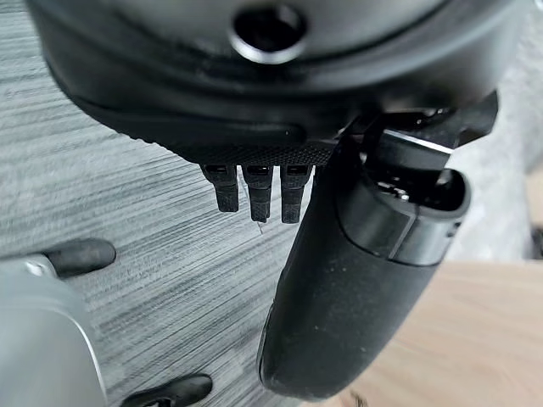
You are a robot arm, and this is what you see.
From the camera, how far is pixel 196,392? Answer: Roughly 57.8 centimetres.
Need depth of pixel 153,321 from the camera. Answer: 54.9 centimetres or so.
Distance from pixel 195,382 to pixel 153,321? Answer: I get 17.2 centimetres.
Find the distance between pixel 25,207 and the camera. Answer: 45.1 centimetres or so.
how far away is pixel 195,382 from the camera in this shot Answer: Maybe 57.9 centimetres.
